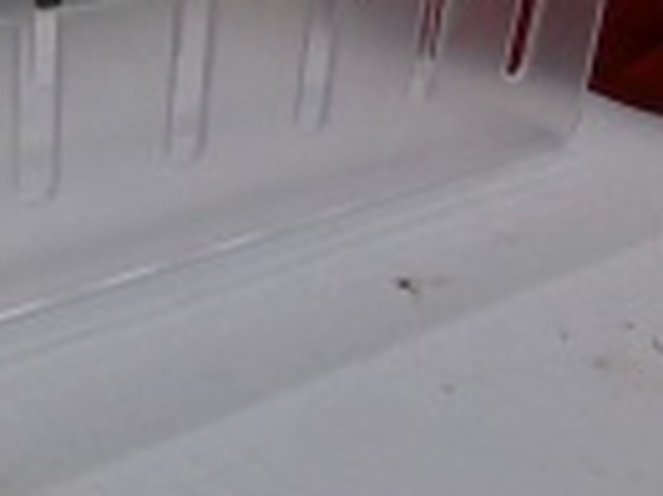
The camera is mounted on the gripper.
Give me the range from the camera to the spot at 225,225.
27.5 cm.
Can you estimate how far the spot at 53,32 is from the spot at 48,220?
4.1 cm.
From the viewpoint of this shot, is the spot at 53,32 under 40 cm away? Reply YES or NO.
YES.
the depth at the spot at 63,331?
24.0 cm.
At what distance from the camera does the spot at 594,442 appear?
22.3 cm.
Looking at this photo, what's the depth of the spot at 594,291?
28.0 cm.
